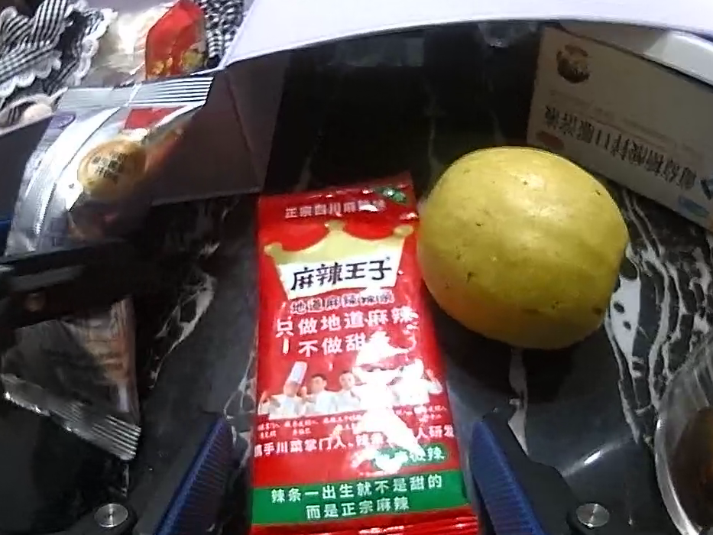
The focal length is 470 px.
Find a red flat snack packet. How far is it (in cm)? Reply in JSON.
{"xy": [354, 355], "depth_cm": 13.2}
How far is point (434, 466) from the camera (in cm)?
11.2
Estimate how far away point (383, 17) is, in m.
0.137
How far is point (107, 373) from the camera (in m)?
0.121
